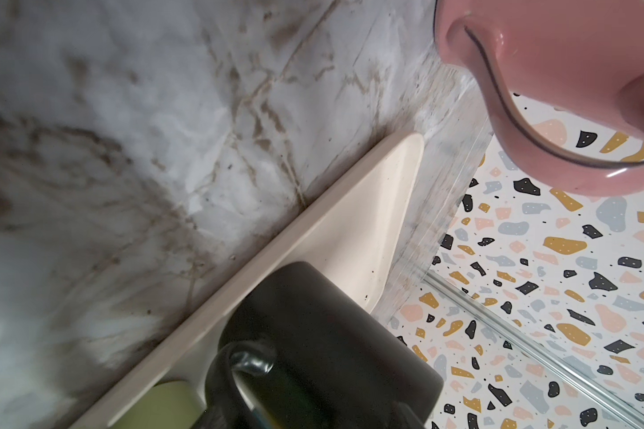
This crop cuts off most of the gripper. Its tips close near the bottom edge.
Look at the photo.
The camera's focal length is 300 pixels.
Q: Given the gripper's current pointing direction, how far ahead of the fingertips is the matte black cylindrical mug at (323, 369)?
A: 35 mm.
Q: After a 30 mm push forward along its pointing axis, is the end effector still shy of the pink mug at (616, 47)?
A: Yes.
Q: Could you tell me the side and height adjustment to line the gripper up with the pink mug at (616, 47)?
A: 111 mm right; 102 mm up.
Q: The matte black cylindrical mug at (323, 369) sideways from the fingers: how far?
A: 8 mm right.
